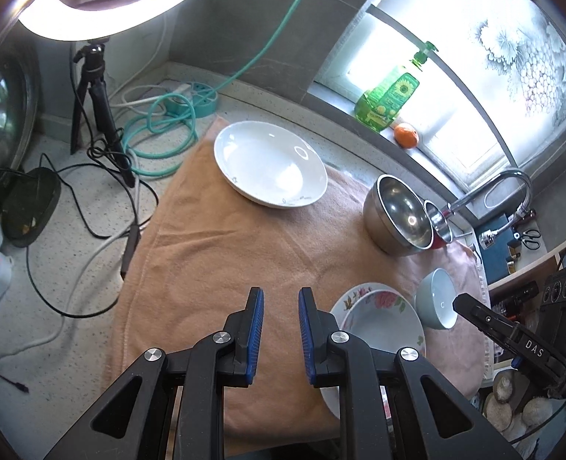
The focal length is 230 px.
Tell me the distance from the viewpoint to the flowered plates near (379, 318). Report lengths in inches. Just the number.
11.1
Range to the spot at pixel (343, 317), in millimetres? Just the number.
251
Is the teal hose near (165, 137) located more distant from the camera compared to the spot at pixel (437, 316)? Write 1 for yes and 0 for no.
1
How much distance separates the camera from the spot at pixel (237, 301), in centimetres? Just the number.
23.6
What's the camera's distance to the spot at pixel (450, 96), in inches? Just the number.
18.0
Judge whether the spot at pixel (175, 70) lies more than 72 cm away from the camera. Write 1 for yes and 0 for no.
0
